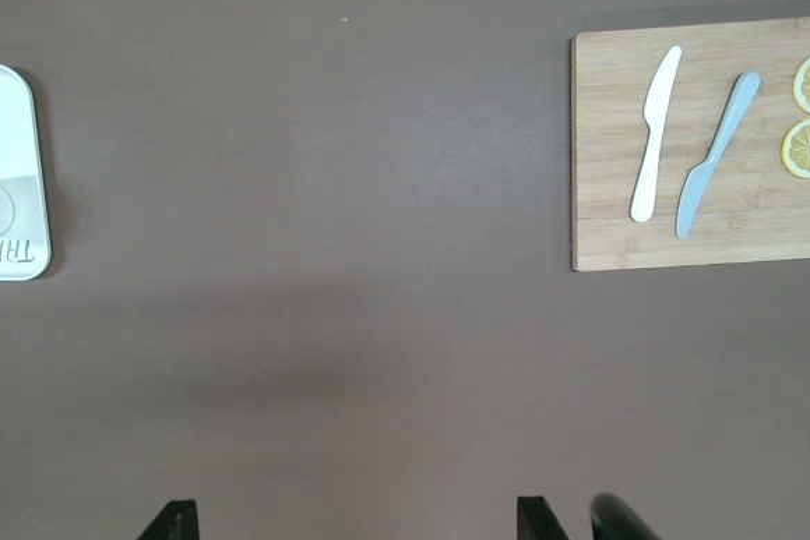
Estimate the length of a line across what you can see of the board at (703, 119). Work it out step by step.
Physical size ≈ 23.8 cm
Edges: (702, 26), (707, 263)
Size in pixels = sqrt((707 - 702)^2 + (263 - 26)^2) = 237 px
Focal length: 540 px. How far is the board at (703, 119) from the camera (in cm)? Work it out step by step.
Distance = focal length * physical size / size in pixels = 540 * 23.8 / 237 = 54.2 cm
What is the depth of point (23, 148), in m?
0.562
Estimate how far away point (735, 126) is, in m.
0.548
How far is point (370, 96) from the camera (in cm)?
55.5
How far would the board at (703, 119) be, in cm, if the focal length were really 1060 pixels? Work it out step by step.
Distance = focal length * physical size / size in pixels = 1060 * 23.8 / 237 = 106.4 cm
